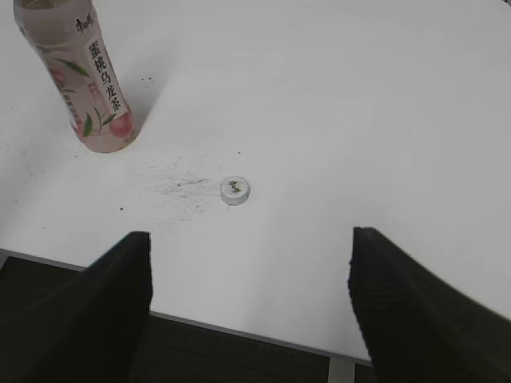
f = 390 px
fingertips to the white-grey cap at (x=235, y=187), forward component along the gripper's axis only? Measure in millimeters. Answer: 255 mm.
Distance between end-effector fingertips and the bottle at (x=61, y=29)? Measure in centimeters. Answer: 29.1 cm.
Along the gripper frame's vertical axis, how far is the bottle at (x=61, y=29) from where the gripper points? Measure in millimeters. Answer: Up: 49 mm.
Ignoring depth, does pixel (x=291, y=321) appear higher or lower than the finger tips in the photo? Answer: Lower.
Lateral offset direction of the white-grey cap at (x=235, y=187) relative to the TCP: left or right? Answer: Left.
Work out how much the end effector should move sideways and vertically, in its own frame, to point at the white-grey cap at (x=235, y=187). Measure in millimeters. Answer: Left: 14 mm and down: 100 mm.
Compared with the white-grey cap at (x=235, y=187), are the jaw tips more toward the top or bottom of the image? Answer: Bottom.
